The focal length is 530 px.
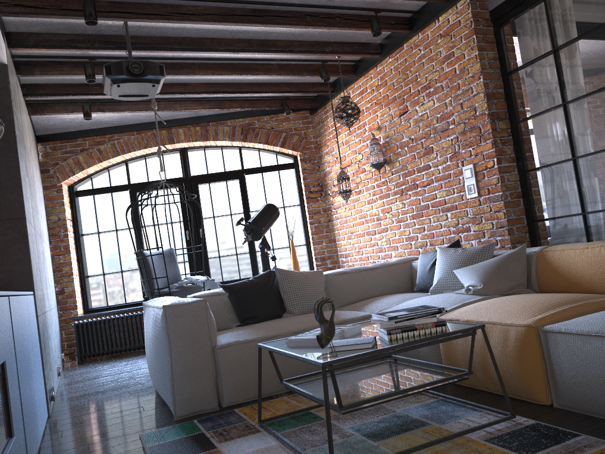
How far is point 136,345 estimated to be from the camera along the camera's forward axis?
6037 millimetres

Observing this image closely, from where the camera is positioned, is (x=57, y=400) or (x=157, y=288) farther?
(x=157, y=288)

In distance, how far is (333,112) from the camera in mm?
5590

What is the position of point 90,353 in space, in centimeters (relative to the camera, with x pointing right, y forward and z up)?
(-243, 602, -144)

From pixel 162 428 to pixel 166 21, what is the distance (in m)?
2.72

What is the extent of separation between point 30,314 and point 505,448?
8.81 feet

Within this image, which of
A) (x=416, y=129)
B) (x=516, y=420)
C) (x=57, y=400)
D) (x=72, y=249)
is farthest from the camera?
(x=72, y=249)

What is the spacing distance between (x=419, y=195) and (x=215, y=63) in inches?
88.7

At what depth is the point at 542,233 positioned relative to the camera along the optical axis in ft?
12.6

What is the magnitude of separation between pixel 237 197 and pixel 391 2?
40.7 meters

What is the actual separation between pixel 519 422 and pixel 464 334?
405 millimetres

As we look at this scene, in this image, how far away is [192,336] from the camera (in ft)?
9.86

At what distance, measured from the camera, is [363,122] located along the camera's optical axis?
18.3 ft

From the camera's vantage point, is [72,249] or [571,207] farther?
[72,249]

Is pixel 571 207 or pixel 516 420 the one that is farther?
pixel 571 207

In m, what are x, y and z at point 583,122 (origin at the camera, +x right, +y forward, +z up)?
(1.83, 3.45, 0.68)

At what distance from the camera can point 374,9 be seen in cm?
432

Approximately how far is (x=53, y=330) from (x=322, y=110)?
3.81 meters

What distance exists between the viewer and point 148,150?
6.54 metres

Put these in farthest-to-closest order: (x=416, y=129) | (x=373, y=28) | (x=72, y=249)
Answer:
1. (x=72, y=249)
2. (x=416, y=129)
3. (x=373, y=28)

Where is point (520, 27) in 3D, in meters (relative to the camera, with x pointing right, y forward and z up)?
(1.58, 3.83, 1.44)

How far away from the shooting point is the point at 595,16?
329cm

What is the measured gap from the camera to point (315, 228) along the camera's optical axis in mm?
6584
